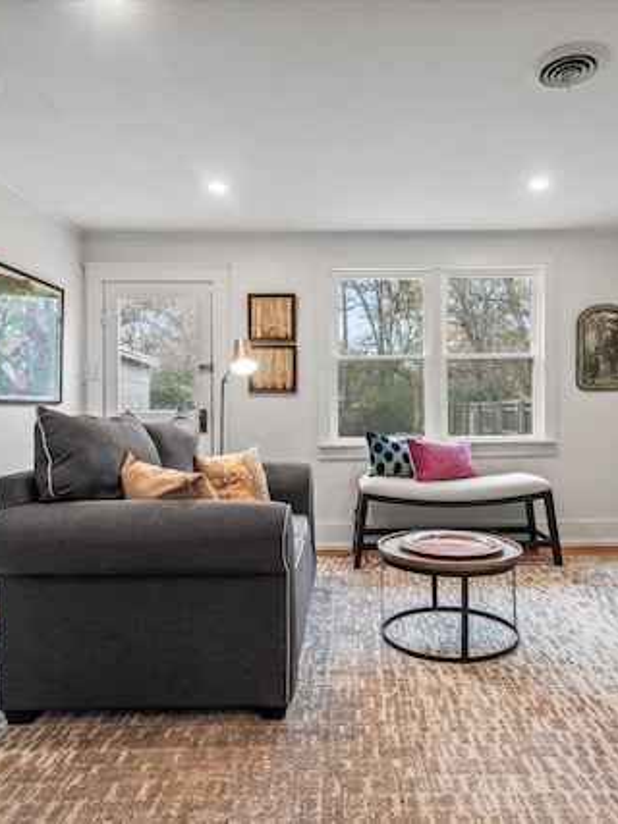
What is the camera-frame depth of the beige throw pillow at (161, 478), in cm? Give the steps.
Opposite edges: (121, 486), (211, 486)
Actual span across the view ≈ 32.5 cm
Span in pixels = 211 − 121 = 90 px
Focal length ≈ 570 px
Distance from the camera = focal length × actual span / span in pixels = 570 × 32.5 / 90 = 205.8 cm
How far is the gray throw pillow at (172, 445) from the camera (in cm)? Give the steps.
Opposite edges: (186, 411), (186, 471)
Actual span across the view ≈ 28.8 cm
Span in pixels = 471 − 411 = 60 px
Distance from the camera = focal length × actual span / span in pixels = 570 × 28.8 / 60 = 273.6 cm
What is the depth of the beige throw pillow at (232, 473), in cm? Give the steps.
Opposite edges: (196, 471), (264, 471)
Actual span across the view ≈ 33.4 cm
Span in pixels = 264 − 196 = 68 px
Distance from the camera = focal length × actual span / span in pixels = 570 × 33.4 / 68 = 280.0 cm
